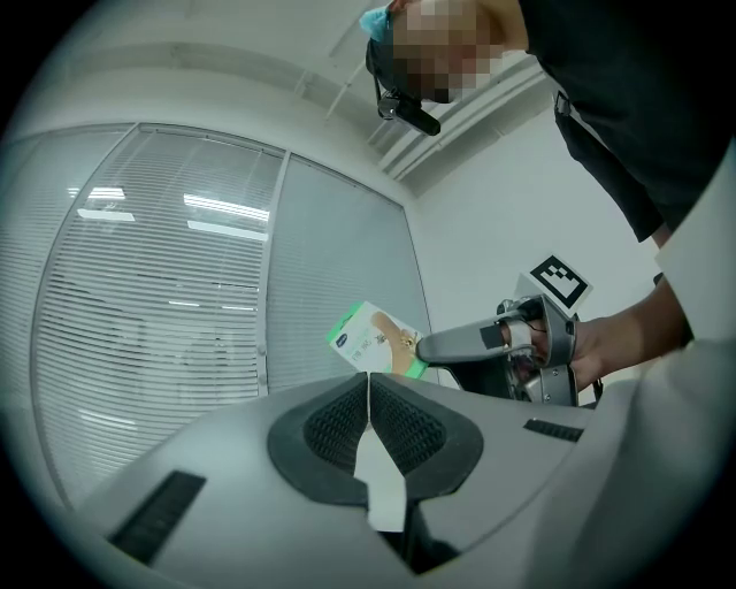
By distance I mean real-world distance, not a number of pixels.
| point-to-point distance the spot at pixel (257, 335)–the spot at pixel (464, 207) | 1.71 metres |
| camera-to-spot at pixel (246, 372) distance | 0.52 metres |
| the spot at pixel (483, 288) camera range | 1.11 metres |
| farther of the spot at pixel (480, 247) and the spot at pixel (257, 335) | the spot at pixel (480, 247) |
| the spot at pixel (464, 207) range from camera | 1.31 metres |
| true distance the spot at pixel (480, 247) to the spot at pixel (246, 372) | 1.58 metres |
